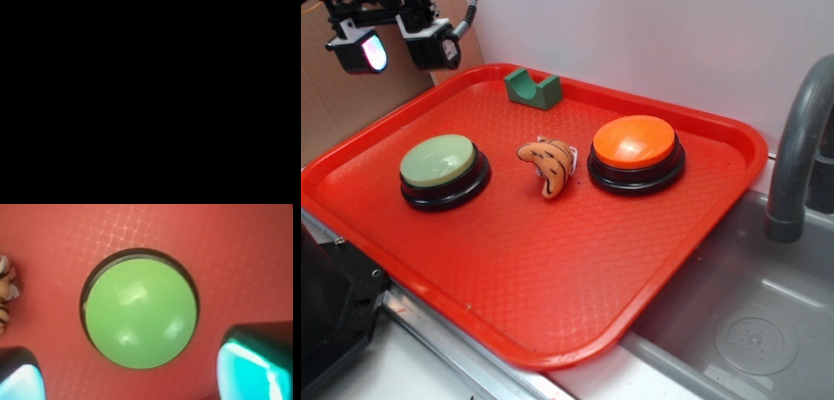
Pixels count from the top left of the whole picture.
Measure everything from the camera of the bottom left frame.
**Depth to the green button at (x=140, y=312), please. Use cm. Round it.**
15 centimetres

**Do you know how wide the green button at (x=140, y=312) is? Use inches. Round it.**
3 inches

